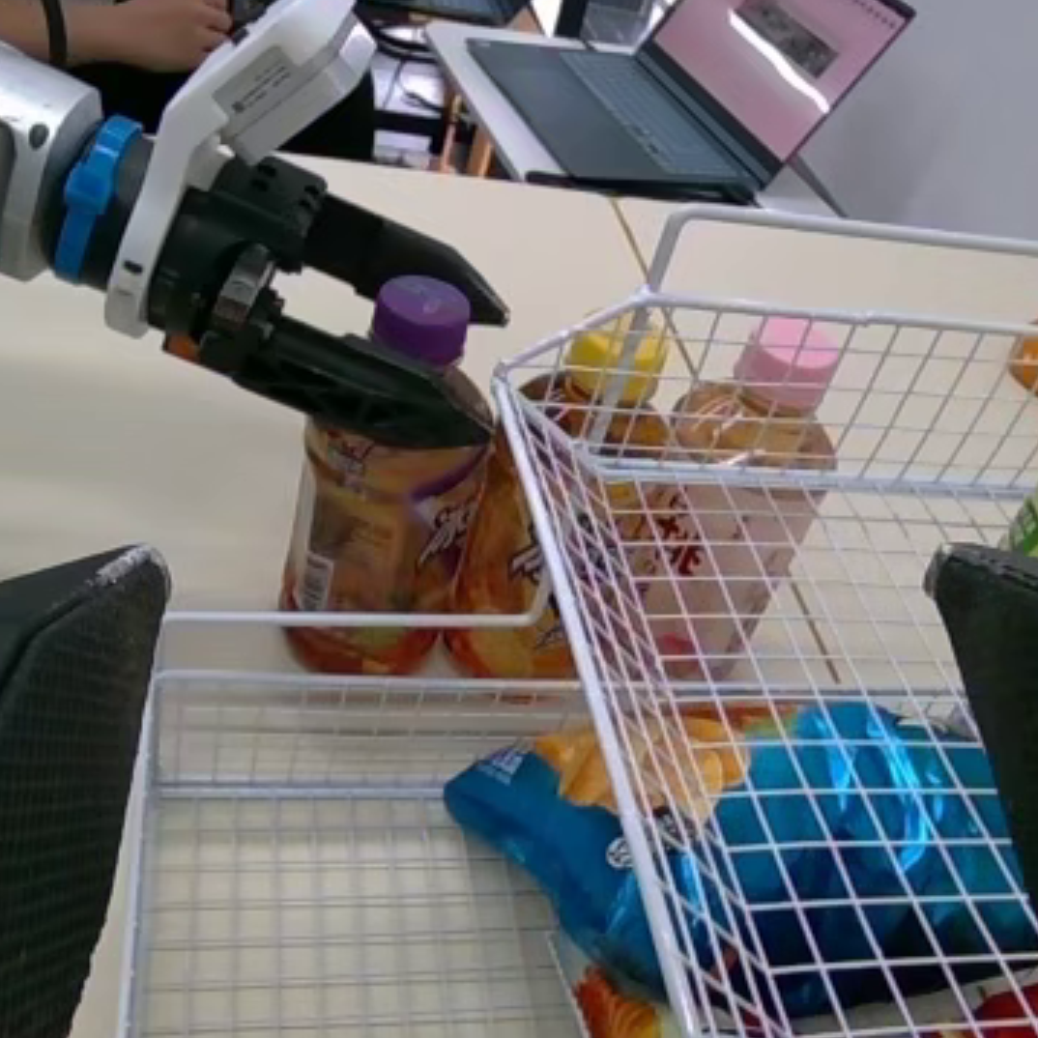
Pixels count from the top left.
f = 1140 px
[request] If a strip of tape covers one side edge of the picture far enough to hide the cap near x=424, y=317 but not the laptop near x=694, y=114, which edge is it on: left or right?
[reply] Left.
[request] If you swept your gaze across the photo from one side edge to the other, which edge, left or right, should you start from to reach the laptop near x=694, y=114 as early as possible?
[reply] Right.
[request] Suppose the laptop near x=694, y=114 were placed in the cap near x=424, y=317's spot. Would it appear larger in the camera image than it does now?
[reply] Yes.
